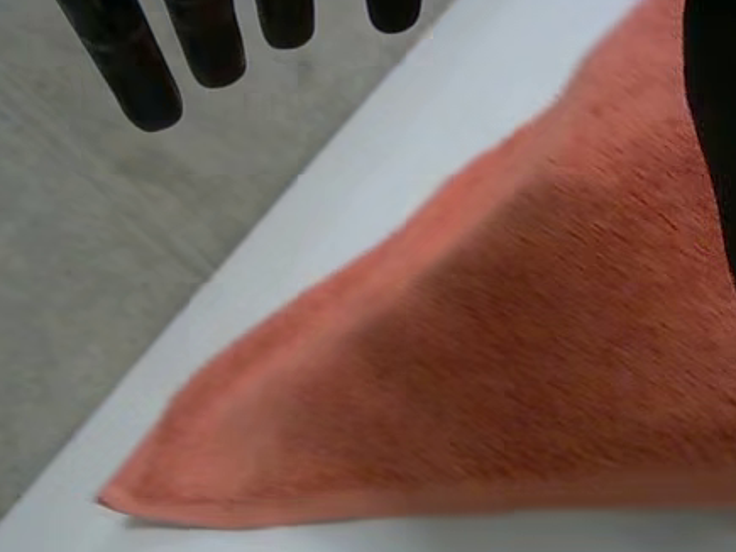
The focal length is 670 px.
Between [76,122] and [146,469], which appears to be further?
[76,122]

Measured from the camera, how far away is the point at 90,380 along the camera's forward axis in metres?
0.550

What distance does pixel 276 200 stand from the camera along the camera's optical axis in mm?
643

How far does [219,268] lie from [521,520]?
1.535ft

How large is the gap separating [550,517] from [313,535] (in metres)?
0.092

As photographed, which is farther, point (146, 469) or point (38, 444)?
point (38, 444)

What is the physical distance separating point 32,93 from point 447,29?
0.385 metres

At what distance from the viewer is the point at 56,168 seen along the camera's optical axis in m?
0.540

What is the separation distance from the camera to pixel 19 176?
0.527 m

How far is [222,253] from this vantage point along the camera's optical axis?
612 mm

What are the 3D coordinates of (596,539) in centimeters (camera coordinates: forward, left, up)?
(16.4, -5.7, -6.6)

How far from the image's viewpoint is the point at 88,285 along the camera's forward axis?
1.810 ft

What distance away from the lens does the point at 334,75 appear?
678 millimetres

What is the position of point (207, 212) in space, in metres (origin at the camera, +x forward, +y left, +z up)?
(0.605, 0.144, 0.057)

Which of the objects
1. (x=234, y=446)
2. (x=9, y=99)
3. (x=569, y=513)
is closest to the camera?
(x=569, y=513)

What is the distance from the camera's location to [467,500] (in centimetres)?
20.0

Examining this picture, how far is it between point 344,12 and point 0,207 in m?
0.377

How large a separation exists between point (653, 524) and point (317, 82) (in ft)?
1.910

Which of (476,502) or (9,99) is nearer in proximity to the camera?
(476,502)

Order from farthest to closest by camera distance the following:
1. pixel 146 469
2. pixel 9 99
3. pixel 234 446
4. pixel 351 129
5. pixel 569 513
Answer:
1. pixel 351 129
2. pixel 9 99
3. pixel 146 469
4. pixel 234 446
5. pixel 569 513

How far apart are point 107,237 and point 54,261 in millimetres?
44

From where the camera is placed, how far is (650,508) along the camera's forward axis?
162mm

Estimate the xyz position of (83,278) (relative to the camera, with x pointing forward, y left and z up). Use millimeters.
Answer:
(550, 229, -2)
